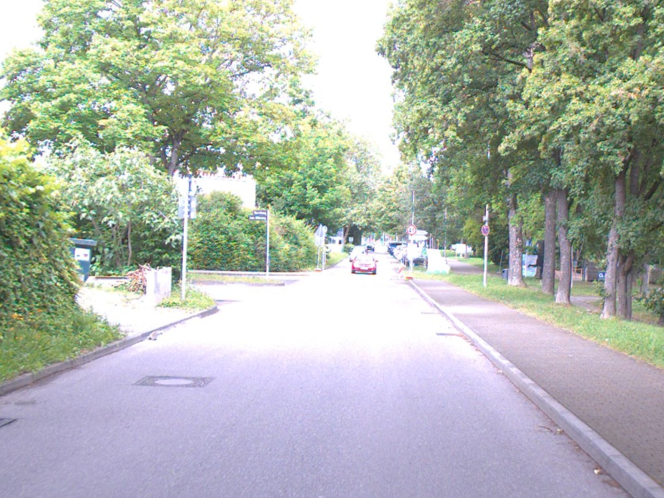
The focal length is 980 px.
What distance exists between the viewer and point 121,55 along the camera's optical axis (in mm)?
36675

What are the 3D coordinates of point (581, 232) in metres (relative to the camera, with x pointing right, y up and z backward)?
(6.64, 0.41, -25.59)

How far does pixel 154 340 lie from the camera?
16.4 meters

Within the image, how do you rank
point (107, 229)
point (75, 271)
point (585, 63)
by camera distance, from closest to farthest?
point (75, 271) < point (585, 63) < point (107, 229)

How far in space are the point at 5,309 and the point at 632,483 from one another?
27.8 feet

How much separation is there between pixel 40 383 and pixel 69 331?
2.63m

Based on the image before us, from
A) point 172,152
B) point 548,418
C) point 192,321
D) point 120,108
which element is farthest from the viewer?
point 172,152

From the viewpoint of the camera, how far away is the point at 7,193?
40.4 feet

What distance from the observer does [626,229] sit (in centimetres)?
1926

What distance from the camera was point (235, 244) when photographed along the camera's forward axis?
176 ft

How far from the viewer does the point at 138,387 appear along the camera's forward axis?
11.0 meters

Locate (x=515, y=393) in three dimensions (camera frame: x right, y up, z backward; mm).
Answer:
(2079, -1556, -10960)

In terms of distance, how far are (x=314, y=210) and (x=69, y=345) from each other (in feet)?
216

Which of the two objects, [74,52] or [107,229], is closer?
[107,229]

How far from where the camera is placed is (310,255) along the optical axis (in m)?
66.1

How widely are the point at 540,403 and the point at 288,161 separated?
113 ft

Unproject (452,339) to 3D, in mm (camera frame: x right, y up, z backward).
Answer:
(2196, -1572, -17678)

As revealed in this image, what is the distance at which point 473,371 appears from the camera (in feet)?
42.4

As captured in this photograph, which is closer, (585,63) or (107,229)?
(585,63)

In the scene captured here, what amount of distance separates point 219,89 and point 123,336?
24.3m

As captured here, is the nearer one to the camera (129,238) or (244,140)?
(129,238)

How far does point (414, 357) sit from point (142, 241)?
45.7 feet

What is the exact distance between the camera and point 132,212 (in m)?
25.0
